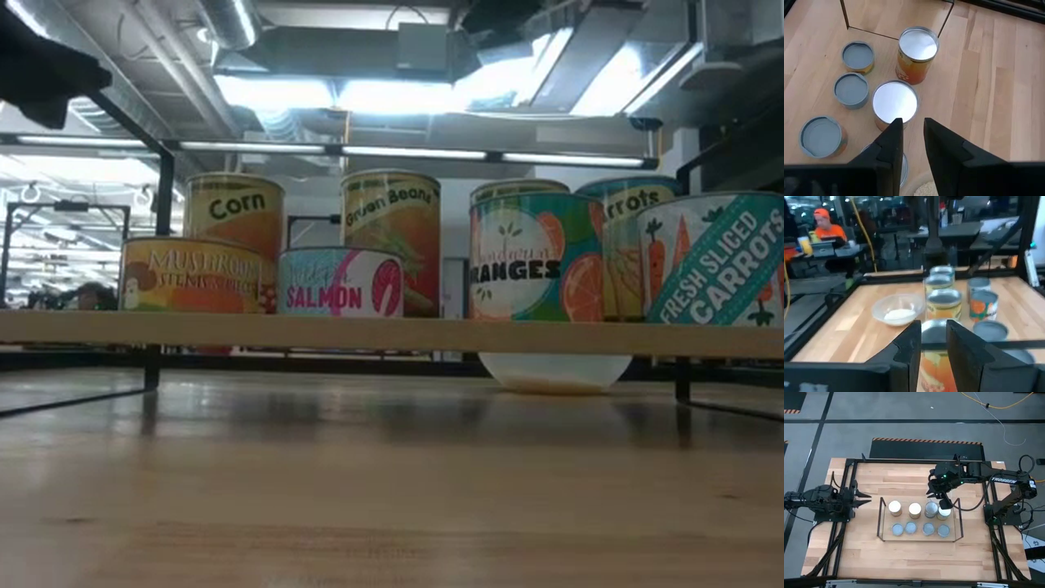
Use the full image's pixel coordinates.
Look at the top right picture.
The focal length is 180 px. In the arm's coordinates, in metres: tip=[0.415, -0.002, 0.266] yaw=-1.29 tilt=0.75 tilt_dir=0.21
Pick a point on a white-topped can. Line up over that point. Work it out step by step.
White-topped can: at (894, 102)
Spot straight below the gripper: (895, 156)
Gap right in the picture ≈ -0.009 m
Gap up in the picture ≈ 0.065 m
Picture right, in the arm's axes = (cos(yaw), sin(yaw)) = (cos(-1.29), sin(-1.29)) = (0.277, -0.961)
Picture up, in the arm's axes = (-sin(yaw), cos(yaw)) = (0.961, 0.277)
Move = gap right × picture right + gap up × picture up = -0.009 × (0.277, -0.961) + 0.065 × (0.961, 0.277) = (0.060, 0.027) m
New position = tip + move = (0.415, -0.002) + (0.060, 0.027) = (0.475, 0.025) m
Distance to move = √(0.060² + 0.027²) = 0.066 m
Already lined up (within 0.02 m)? 0.066 ≥ 0.02, so no
